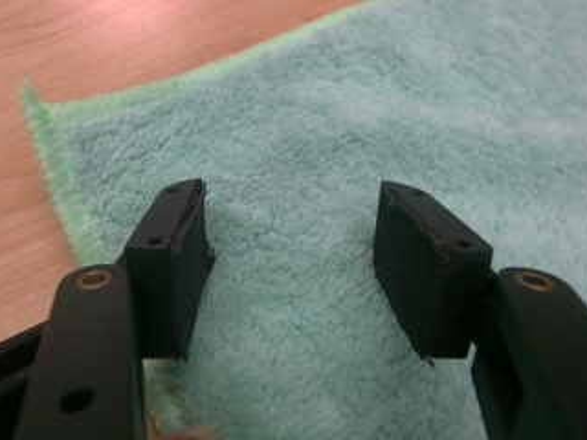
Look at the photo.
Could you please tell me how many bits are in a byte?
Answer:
Eight bits
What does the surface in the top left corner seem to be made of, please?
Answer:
It seems to be made of wood, or something with a wood-grain finish.
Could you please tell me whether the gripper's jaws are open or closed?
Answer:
Open
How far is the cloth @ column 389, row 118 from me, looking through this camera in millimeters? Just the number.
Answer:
120
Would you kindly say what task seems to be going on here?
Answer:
Reaching to pick up a cloth
